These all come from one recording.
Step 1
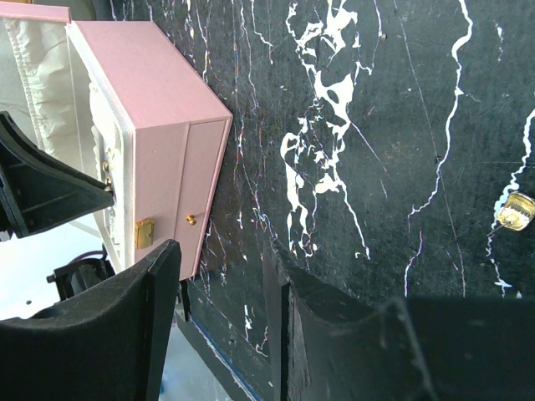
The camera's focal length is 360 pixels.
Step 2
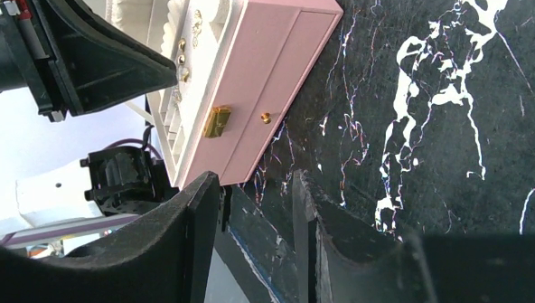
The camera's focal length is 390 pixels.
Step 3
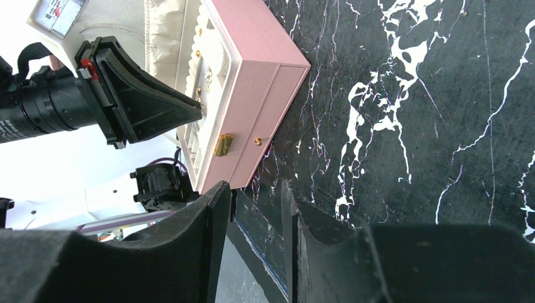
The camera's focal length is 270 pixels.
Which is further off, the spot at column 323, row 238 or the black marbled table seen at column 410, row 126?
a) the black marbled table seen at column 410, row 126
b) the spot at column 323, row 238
a) the black marbled table seen at column 410, row 126
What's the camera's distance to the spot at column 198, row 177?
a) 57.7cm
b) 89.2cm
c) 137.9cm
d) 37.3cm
d) 37.3cm
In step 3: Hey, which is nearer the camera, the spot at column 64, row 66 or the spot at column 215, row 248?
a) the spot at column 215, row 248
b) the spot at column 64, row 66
a) the spot at column 215, row 248
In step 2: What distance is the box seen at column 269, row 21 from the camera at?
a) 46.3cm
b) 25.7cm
b) 25.7cm
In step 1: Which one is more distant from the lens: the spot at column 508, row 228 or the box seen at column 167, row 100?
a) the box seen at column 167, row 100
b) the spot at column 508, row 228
a) the box seen at column 167, row 100
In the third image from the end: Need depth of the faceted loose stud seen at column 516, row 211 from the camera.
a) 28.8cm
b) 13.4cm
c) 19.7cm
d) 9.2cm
b) 13.4cm
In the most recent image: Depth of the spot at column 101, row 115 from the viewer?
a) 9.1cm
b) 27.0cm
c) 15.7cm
b) 27.0cm
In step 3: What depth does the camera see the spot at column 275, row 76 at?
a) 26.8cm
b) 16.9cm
a) 26.8cm
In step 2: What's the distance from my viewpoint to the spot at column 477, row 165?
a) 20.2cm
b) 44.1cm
a) 20.2cm
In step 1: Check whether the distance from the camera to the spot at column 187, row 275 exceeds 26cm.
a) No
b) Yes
b) Yes
